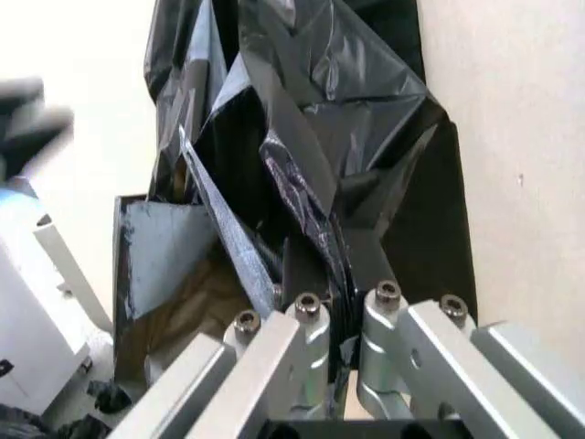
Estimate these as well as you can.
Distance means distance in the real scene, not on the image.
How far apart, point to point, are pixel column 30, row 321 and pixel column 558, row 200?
around 1.427 m
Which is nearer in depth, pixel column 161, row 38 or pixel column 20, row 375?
pixel column 161, row 38
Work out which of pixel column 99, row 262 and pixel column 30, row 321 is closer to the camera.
pixel column 99, row 262
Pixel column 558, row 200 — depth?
around 0.323 m
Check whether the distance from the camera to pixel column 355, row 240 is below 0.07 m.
no
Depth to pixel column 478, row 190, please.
around 0.344 m
